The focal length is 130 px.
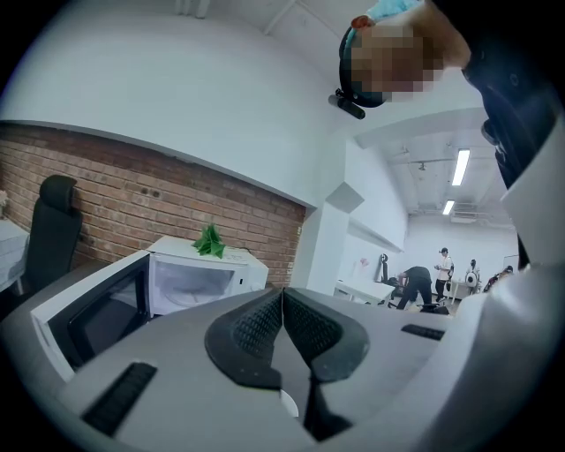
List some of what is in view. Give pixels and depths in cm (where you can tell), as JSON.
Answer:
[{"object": "brick wall", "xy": [133, 199]}, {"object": "small green leafy sprig", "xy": [209, 240], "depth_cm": 46.6}, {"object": "black chair", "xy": [48, 234]}]

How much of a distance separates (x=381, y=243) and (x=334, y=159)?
7.913 ft

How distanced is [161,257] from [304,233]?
96.3 centimetres

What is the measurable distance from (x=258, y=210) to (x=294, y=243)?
1.374ft

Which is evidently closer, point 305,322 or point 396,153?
point 305,322

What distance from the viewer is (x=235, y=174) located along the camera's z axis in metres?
0.702

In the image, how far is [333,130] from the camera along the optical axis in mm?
1163

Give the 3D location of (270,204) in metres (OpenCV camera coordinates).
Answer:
(-0.085, -0.145, 0.957)

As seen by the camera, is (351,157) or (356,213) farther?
(356,213)

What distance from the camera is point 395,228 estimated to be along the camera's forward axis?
2.654 metres

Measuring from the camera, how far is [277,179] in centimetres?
82.3

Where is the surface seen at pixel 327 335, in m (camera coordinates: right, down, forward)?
(0.026, 0.064, 0.061)

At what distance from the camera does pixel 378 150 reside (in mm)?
1991

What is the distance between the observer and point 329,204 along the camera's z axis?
3.410 feet

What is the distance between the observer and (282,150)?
836mm

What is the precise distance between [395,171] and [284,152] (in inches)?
129.80

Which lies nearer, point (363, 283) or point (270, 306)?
point (270, 306)

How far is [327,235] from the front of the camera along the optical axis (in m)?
1.047
